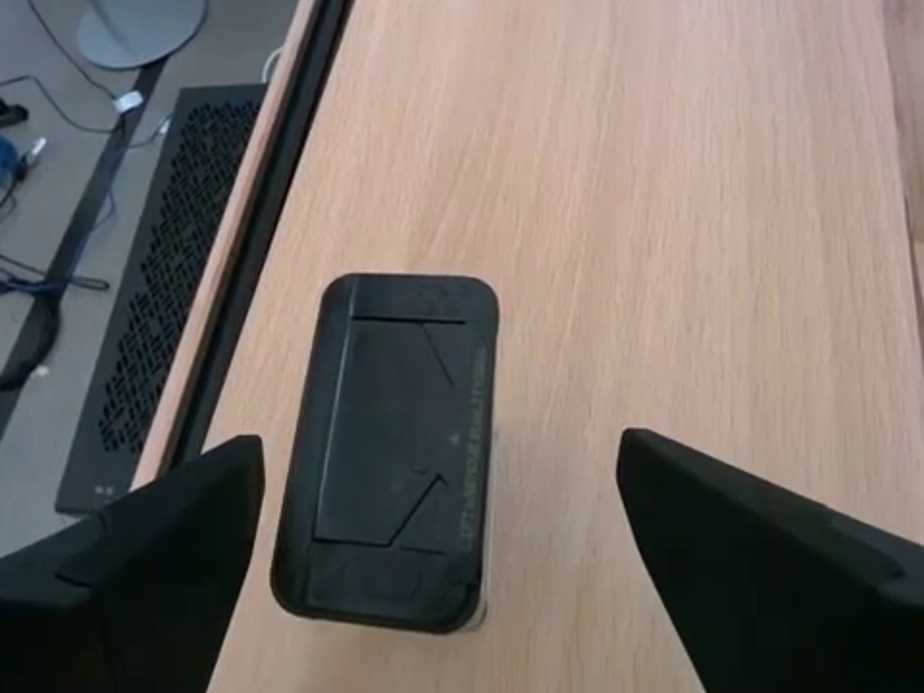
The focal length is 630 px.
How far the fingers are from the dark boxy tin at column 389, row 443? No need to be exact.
Around 2cm to the dark boxy tin at column 389, row 443.
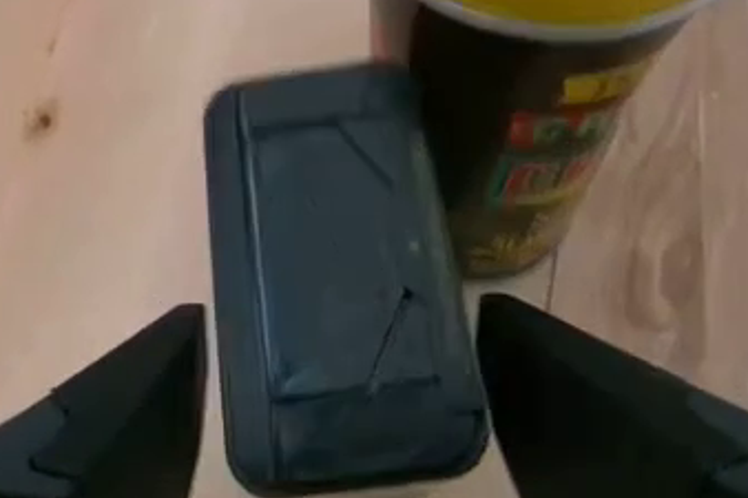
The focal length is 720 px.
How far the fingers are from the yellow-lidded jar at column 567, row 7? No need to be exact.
Around 6cm to the yellow-lidded jar at column 567, row 7.
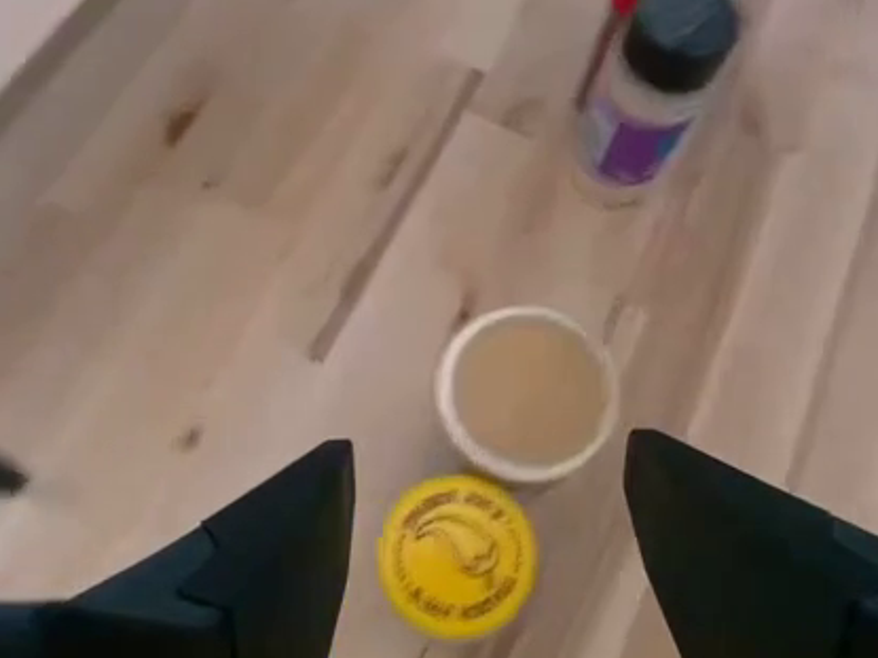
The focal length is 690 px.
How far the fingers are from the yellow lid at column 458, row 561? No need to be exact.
Around 10cm to the yellow lid at column 458, row 561.
